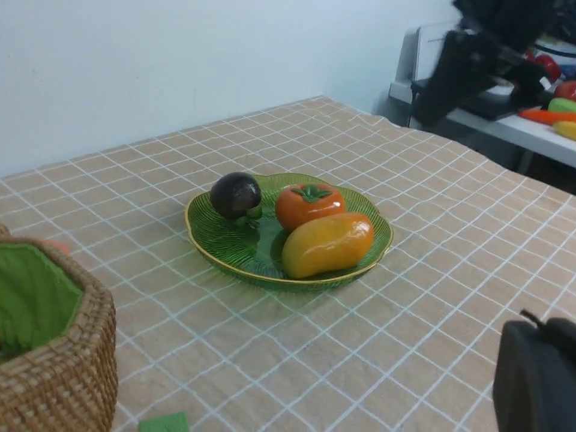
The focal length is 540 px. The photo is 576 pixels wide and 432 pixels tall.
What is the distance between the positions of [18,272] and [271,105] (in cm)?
74.8

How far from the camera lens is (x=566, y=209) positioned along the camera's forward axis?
879mm

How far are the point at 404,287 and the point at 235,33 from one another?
1.835 ft

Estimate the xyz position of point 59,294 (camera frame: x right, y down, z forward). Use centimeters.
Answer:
(-16.8, 5.9, 41.6)

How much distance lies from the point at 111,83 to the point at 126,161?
0.117m

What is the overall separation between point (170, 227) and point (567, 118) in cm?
96.0

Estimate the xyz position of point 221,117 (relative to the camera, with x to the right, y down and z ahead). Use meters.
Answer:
(-0.124, -0.183, 1.023)

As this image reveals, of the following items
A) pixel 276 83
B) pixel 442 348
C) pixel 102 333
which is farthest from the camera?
pixel 276 83

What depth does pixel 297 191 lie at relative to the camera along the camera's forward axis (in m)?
0.684

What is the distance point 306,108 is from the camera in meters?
1.142

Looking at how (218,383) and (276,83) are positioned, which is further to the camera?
(276,83)

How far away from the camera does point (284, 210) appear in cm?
67.8

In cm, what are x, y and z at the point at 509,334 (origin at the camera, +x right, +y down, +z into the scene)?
(4.4, 2.4, 10.6)

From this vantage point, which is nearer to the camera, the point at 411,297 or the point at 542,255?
the point at 411,297

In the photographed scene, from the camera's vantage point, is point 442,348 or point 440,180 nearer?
point 442,348

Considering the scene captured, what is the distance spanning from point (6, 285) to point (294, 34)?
0.780 m

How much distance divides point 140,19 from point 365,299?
1.729ft

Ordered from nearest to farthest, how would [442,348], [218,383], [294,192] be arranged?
1. [218,383]
2. [442,348]
3. [294,192]

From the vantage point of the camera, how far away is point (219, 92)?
99.5cm

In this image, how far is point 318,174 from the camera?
88.0cm

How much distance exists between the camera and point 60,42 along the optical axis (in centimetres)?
74.6

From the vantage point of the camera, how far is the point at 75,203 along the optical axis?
71.9 cm

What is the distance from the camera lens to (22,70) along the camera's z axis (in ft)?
2.383
